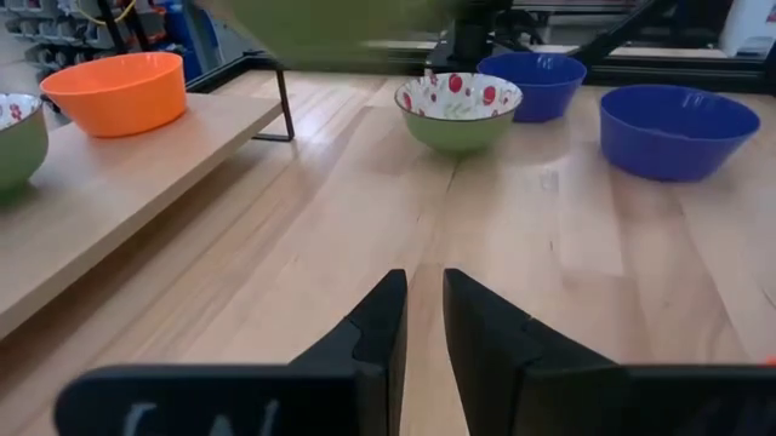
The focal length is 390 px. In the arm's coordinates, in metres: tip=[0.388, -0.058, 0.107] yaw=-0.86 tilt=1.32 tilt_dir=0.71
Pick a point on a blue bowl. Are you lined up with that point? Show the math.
Blue bowl: at (669, 150)
Going straight down, the gripper lands: below the picture
Error right in the picture ≈ 0.217 m
Error up in the picture ≈ 0.217 m
Picture right, in the arm's axes = (cos(yaw), sin(yaw)) = (cos(-0.86), sin(-0.86)) = (0.652, -0.758)
Picture up, in the arm's axes = (-sin(yaw), cos(yaw)) = (0.758, 0.652)
Move = error right × picture right + error up × picture up = 0.217 × (0.652, -0.758) + 0.217 × (0.758, 0.652) = (0.306, -0.023) m
Target = tip + move = (0.388, -0.058) + (0.306, -0.023) = (0.694, -0.081) m
Length of the move = √(0.306² + (-0.023)²) = 0.307 m
Lined up (within 0.02 m)? 0.307 ≥ 0.02, so no
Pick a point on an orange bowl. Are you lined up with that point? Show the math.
Orange bowl: at (119, 92)
Going straight down, the gripper lands: below the picture
Error right in the picture ≈ -0.244 m
Error up in the picture ≈ 0.258 m
Picture right, in the arm's axes = (cos(yaw), sin(yaw)) = (cos(-0.86), sin(-0.86)) = (0.652, -0.758)
Picture up, in the arm's axes = (-sin(yaw), cos(yaw)) = (0.758, 0.652)
Move = error right × picture right + error up × picture up = -0.244 × (0.652, -0.758) + 0.258 × (0.758, 0.652) = (0.036, 0.353) m
Target = tip + move = (0.388, -0.058) + (0.036, 0.353) = (0.424, 0.295) m
Length of the move = √(0.036² + 0.353²) = 0.355 m
Lined up (within 0.02 m)? 0.355 ≥ 0.02, so no
